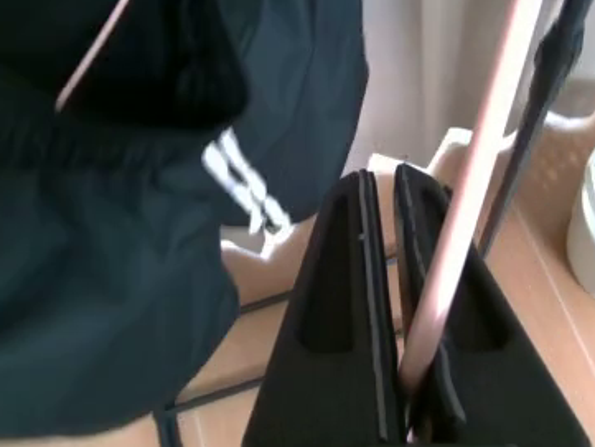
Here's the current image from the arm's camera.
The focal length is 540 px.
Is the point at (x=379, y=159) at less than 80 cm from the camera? no
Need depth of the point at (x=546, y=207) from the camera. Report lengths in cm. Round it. The camera is 113 cm from the point at (x=546, y=207).
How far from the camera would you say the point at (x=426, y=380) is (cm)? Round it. 8 cm from the camera.
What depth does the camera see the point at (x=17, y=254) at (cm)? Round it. Looks like 29 cm.
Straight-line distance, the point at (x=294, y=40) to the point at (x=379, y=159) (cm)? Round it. 70 cm or so.
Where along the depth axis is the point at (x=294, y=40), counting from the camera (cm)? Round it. Roughly 43 cm from the viewpoint.
